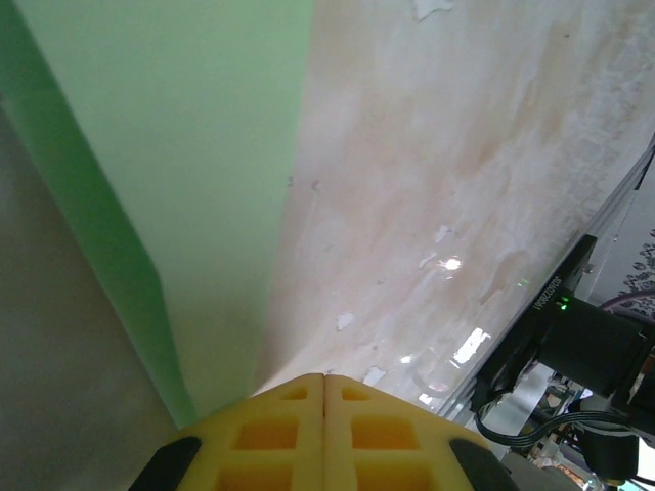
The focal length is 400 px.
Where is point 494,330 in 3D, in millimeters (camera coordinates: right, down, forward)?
(113, 53, 259)

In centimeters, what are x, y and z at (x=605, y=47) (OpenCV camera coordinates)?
(12.8, -9.1, 17.9)

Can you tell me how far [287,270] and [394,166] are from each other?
0.123ft

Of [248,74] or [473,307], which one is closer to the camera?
[248,74]

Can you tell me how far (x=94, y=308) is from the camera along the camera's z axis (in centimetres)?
5.8

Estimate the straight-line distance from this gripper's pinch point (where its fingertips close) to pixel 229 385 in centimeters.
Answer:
2.2

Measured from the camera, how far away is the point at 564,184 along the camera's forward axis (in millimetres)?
230

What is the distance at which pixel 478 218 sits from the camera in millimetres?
154

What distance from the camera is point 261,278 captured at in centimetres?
8.1

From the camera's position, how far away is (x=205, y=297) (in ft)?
0.24

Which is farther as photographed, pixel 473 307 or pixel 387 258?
pixel 473 307

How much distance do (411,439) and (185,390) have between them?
0.04 m

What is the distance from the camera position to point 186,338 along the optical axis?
0.240 ft

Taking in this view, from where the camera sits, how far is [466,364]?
0.788 feet

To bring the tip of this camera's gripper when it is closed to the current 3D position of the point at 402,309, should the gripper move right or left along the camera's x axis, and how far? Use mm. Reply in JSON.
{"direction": "right", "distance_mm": 27}

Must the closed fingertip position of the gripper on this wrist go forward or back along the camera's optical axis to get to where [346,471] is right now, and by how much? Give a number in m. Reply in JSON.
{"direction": "back", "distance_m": 0.037}

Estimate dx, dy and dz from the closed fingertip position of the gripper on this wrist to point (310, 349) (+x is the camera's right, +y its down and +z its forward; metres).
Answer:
(-0.003, -0.008, 0.012)

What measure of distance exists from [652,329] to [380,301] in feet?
0.94

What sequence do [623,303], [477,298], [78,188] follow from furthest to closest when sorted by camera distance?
[623,303] → [477,298] → [78,188]

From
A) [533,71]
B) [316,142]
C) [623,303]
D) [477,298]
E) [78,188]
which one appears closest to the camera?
[78,188]

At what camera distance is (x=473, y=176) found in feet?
0.44

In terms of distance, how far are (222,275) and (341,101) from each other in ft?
0.13

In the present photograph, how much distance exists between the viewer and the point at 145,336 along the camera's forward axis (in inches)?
2.62

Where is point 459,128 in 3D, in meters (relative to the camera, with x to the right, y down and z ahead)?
(0.039, -0.034, 0.114)

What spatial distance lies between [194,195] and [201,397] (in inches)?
1.74

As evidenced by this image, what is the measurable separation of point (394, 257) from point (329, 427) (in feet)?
0.20

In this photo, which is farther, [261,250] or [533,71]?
[533,71]
